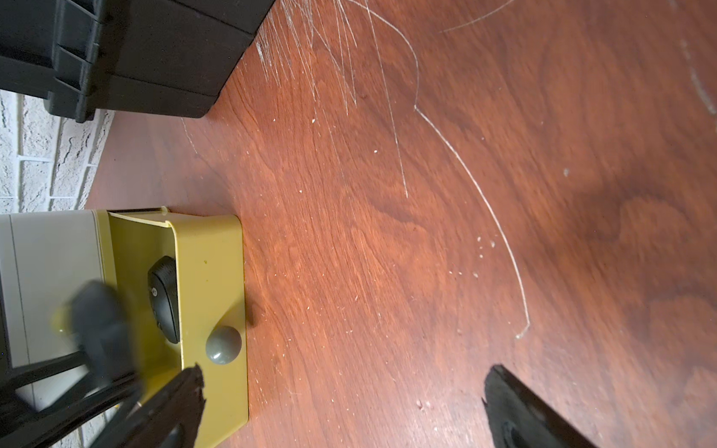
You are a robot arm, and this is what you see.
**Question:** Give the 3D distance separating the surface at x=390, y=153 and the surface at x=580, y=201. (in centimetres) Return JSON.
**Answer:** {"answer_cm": 8.5}

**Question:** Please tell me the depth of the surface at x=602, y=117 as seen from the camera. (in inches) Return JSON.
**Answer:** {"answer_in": 4.1}

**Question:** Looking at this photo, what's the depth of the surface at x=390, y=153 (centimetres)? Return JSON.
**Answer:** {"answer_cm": 15.6}

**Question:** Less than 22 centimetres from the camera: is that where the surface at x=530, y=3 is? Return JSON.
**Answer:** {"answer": true}

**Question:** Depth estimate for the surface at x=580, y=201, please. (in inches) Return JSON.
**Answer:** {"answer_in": 4.3}

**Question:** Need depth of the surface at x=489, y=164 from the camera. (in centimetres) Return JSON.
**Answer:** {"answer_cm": 12.7}

